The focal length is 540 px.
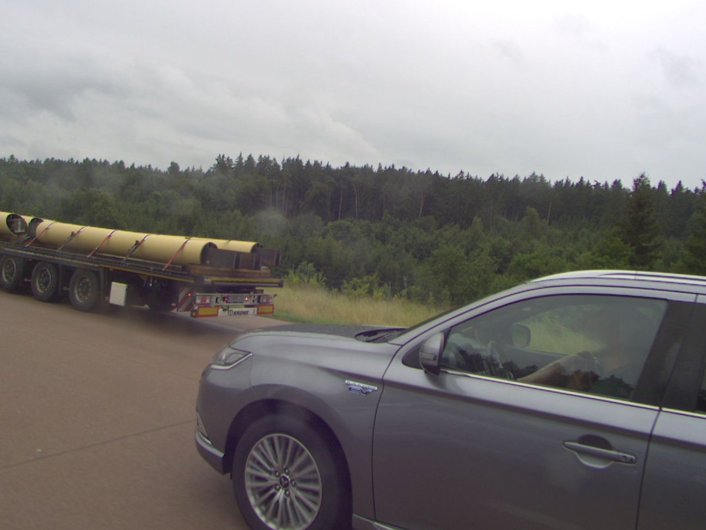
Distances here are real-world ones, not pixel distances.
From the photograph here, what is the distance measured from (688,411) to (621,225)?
4476 cm

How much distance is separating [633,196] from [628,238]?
3218 mm

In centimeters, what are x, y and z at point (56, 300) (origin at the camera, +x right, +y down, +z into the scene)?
(-672, 77, 1169)

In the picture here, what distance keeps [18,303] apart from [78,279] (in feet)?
4.13

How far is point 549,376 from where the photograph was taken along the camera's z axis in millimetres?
2945

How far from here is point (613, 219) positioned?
44189mm

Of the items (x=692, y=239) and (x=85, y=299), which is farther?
(x=692, y=239)

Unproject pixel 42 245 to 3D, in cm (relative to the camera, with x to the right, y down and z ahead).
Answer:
(-665, -40, 1100)

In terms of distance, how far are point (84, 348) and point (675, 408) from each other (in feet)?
22.0

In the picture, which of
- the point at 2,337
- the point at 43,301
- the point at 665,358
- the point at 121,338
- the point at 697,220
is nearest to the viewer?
the point at 665,358

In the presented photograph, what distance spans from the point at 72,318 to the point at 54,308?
1391mm

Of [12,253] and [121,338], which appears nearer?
[121,338]

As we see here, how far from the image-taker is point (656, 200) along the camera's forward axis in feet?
139

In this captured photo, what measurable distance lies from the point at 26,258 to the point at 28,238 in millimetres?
702

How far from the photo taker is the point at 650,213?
137 feet

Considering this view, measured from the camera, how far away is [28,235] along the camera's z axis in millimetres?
11574

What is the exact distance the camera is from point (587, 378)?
2762 millimetres

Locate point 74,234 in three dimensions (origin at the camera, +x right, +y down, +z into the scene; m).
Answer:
(-6.02, -0.63, 11.15)

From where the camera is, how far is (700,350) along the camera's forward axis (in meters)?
2.20

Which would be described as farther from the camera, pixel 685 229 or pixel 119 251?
pixel 685 229

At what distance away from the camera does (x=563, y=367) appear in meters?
3.07

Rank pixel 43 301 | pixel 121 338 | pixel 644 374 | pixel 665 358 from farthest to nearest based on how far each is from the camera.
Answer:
pixel 43 301, pixel 121 338, pixel 665 358, pixel 644 374

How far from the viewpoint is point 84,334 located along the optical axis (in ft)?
26.4
